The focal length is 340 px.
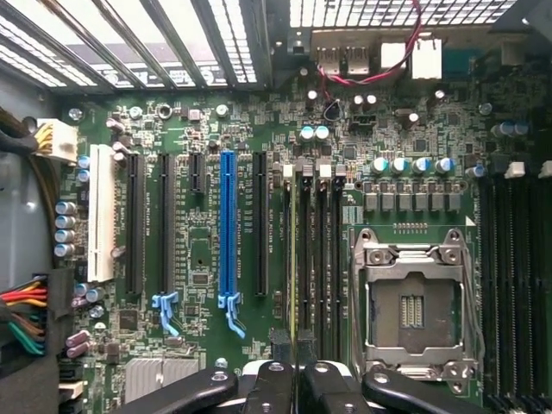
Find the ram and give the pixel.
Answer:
(293, 258)

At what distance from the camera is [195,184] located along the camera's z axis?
21.7 centimetres

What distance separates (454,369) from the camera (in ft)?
0.682

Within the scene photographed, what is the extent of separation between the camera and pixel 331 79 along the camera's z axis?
215 mm

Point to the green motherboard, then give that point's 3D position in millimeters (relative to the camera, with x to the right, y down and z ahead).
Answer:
(199, 258), at (-49, 31, 222)

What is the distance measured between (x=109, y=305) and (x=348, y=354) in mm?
159

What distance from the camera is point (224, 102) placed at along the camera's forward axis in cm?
22.6

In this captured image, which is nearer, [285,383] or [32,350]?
[285,383]

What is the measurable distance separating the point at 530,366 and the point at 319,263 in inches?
5.67

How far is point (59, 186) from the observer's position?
227 millimetres

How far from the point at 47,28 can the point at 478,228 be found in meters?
0.261

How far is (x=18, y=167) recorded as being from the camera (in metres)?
0.200

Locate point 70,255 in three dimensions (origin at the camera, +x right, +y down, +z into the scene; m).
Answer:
(-0.137, 0.030, 0.224)

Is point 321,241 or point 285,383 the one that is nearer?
point 285,383

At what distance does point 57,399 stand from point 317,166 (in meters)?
0.209

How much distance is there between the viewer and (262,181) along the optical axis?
0.701 ft

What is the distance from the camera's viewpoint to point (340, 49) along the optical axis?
0.682 feet

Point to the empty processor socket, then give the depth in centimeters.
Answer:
(413, 310), 21.4 centimeters

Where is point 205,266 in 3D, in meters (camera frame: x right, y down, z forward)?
(-0.045, 0.036, 0.221)

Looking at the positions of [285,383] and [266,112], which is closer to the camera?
[285,383]
